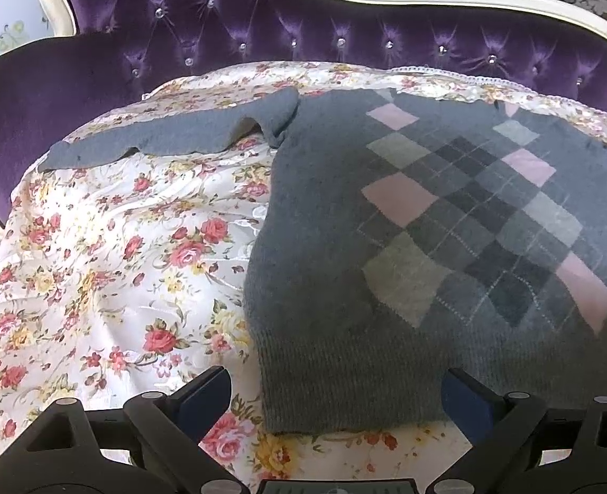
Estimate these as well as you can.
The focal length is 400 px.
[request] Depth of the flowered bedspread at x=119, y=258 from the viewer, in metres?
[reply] Around 0.320 metres
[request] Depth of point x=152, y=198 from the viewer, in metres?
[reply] Around 0.377 metres
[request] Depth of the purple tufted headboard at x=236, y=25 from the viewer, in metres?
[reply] Around 0.676 metres
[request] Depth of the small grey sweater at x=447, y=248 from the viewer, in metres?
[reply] Around 0.272 metres
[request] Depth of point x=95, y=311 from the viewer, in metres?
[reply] Around 0.246 metres
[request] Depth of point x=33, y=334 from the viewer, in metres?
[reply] Around 0.269 metres
